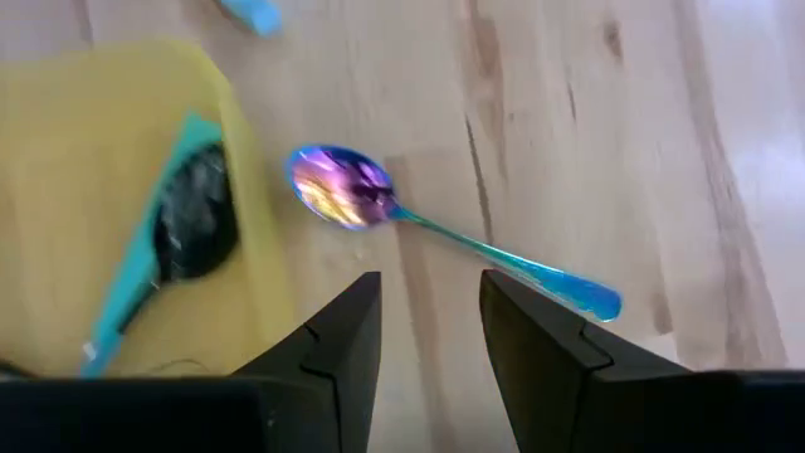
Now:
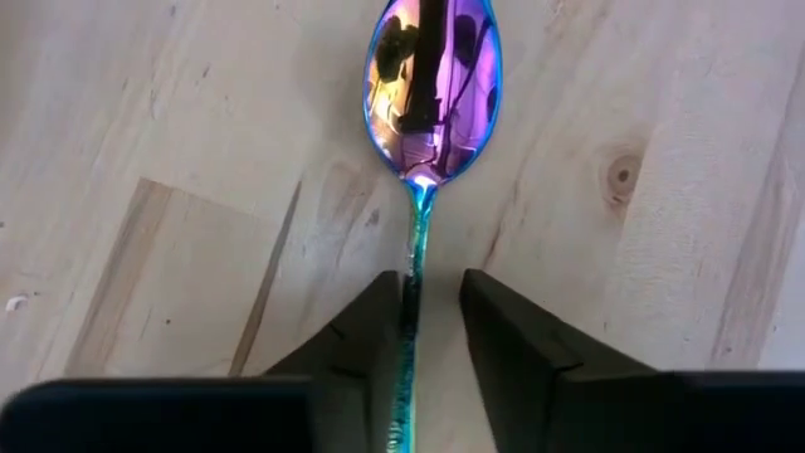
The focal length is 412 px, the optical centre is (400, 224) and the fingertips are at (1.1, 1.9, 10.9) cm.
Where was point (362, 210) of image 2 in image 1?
[503, 118]
